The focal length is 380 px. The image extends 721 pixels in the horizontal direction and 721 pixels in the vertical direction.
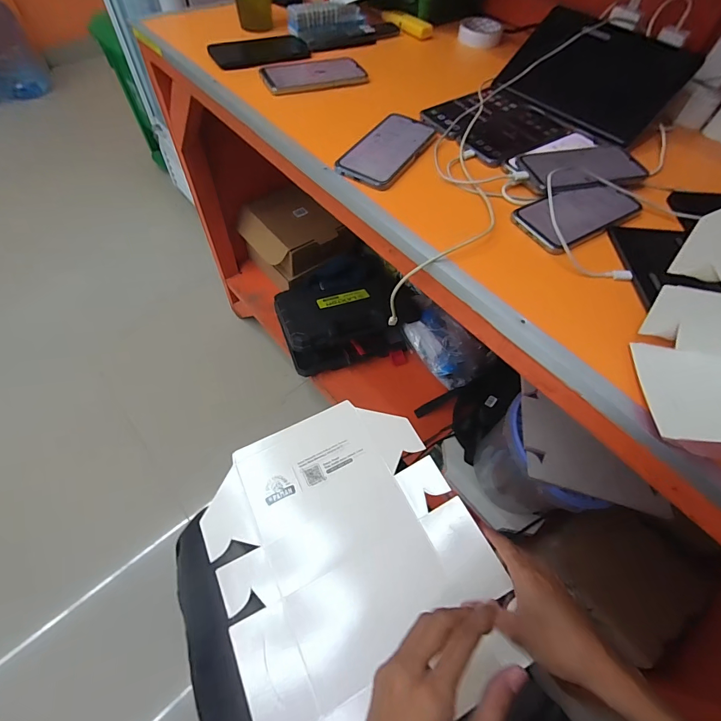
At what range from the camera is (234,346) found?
130.0 cm

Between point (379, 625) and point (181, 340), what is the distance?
54.82 inches

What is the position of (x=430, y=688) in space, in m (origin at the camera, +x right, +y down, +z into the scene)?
(0.043, 0.203, 0.235)

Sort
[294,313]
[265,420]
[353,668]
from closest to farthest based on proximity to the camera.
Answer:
[353,668], [294,313], [265,420]

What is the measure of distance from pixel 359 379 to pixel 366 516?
2.075 ft

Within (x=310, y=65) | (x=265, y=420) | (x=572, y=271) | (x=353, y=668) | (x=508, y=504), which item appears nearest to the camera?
(x=353, y=668)

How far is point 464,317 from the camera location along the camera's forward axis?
0.434 metres

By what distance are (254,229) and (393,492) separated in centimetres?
94.5

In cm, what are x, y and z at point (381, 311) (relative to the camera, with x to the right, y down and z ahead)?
(6.2, -14.5, 111.3)

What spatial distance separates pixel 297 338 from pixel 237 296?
0.414 meters

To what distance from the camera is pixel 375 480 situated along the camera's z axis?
1.589 feet

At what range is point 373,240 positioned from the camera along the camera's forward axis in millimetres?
489

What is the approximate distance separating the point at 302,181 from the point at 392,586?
0.546 meters

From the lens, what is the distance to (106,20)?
1308 millimetres

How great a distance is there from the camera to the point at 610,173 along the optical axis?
20.39 inches

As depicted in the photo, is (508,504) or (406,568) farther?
(508,504)

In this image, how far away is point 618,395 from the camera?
0.348 m

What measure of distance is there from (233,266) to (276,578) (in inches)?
40.04

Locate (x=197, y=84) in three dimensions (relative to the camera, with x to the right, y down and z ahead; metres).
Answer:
(-0.271, -0.457, 0.627)

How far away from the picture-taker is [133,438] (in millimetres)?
1117

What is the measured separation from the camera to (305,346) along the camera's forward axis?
95.6 centimetres

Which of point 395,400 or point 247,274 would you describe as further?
point 247,274

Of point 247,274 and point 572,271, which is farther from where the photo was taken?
point 247,274
